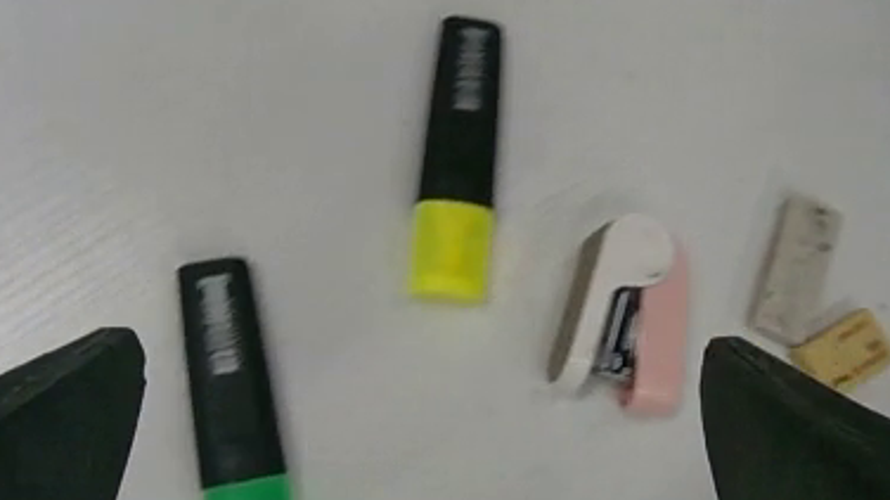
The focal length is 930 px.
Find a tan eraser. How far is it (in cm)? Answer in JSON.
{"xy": [843, 347], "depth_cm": 33.3}
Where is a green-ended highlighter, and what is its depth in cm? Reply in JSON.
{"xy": [235, 422], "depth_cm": 29.0}
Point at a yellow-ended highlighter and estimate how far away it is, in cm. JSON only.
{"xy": [458, 157], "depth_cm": 32.2}
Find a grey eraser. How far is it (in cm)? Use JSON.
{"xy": [794, 264], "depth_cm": 33.8}
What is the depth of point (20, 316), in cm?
30.1
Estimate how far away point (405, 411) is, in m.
0.315
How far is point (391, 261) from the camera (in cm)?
32.5
